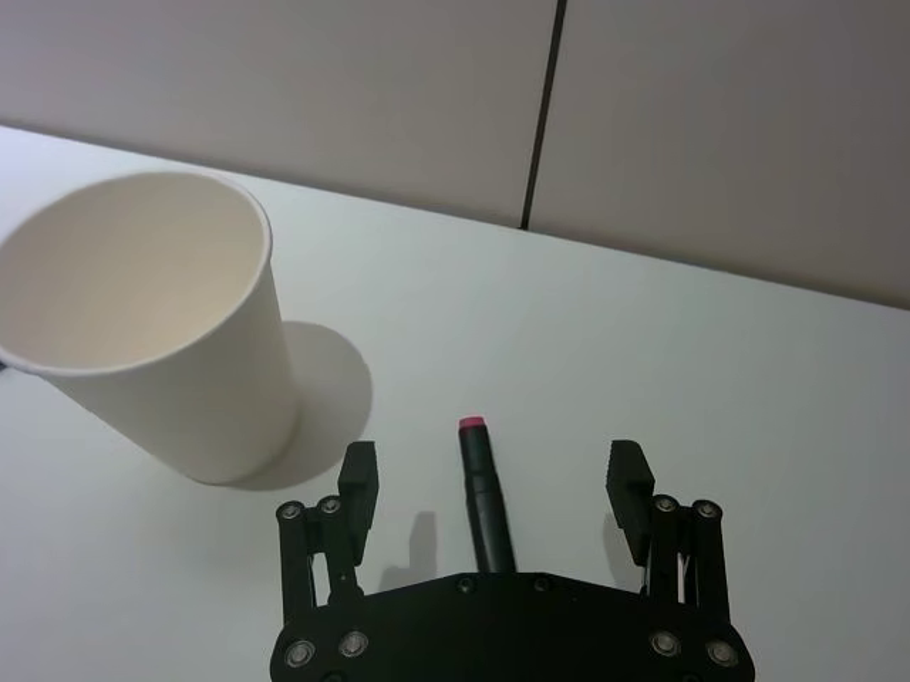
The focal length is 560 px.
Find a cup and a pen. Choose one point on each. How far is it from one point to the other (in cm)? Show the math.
Cup: at (157, 327), depth ≈ 22.1 cm
Pen: at (484, 498), depth ≈ 23.6 cm
Gap in the image plane ≈ 14.9 cm
Depth gap = 23.6 - 22.1 = 1.5 cm
Total distance = √(gap in the image plane² + depth gap²) = √(14.9² + 1.5²) = 15.0 cm
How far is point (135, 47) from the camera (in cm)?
32.0
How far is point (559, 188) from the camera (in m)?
0.33
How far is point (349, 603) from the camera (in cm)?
11.3
